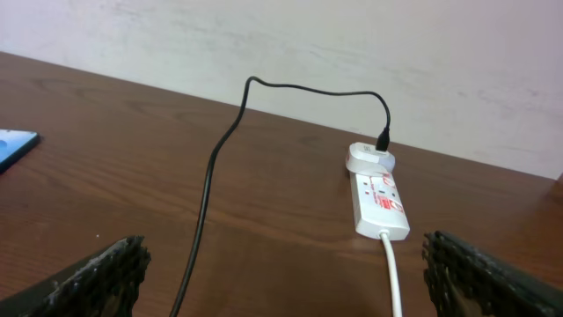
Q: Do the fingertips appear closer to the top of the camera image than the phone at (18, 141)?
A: No
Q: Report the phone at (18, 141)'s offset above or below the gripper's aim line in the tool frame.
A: Down 0.063 m
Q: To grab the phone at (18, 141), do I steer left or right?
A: Left
